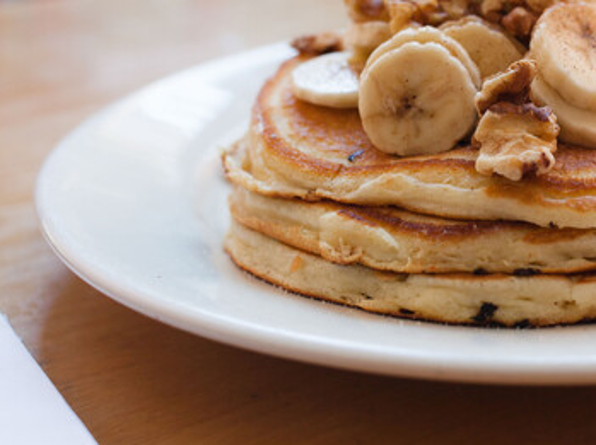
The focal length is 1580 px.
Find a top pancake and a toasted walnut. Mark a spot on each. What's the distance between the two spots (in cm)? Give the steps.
Top pancake: pixel (576, 191), depth ≈ 37.3 cm
Toasted walnut: pixel (514, 125), depth ≈ 38.0 cm
Gap across the image ≈ 2.1 cm
Depth gap = 38.0 − 37.3 = 0.7 cm
Straight-line distance = √(gap across the image² + depth gap²) = √(2.1² + 0.7²) = 2.2 cm
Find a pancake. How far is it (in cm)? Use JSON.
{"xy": [490, 239], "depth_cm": 37.2}
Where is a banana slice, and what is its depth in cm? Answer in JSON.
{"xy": [590, 58], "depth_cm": 40.2}
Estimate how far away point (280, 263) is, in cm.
38.9
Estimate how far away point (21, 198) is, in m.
0.483
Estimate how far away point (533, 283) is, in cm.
36.7
